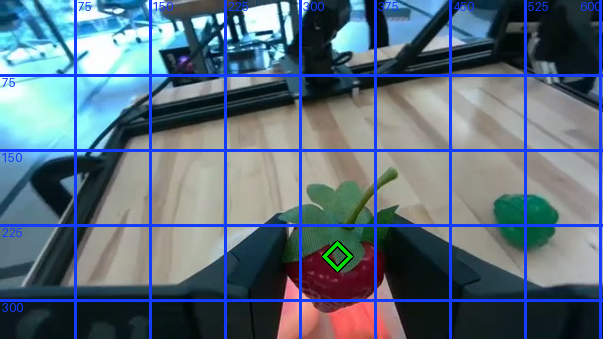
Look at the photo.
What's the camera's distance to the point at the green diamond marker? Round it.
about 9 centimetres
